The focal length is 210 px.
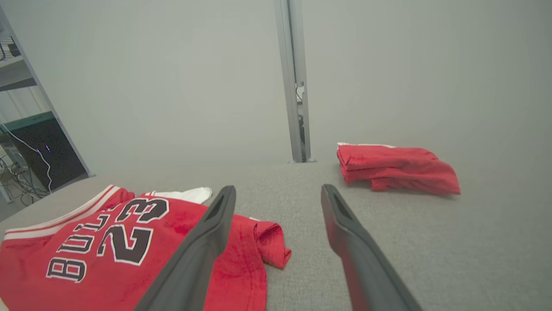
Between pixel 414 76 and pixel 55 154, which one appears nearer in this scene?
pixel 414 76

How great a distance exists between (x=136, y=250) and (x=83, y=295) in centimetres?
6.3

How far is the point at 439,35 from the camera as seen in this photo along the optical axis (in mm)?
535

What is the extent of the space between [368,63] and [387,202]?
0.479 m

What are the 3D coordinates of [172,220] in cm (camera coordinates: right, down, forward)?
(-12.9, 6.0, 26.7)

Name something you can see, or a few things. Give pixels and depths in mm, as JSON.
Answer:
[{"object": "jersey", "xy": [108, 246], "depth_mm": 239}]

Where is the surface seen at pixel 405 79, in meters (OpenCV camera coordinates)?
(0.376, -0.270, 0.600)

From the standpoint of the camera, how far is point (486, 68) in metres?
0.546

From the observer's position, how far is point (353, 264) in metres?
0.069

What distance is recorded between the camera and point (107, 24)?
0.660 m

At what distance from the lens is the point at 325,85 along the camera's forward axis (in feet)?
2.134

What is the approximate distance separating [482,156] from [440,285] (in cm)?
72.1

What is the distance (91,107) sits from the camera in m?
0.818

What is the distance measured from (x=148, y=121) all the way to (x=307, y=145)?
1.997ft

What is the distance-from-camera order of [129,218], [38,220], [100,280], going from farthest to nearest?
[38,220]
[129,218]
[100,280]

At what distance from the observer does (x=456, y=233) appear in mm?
234

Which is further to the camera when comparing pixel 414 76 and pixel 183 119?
pixel 183 119

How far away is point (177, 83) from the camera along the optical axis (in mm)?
716
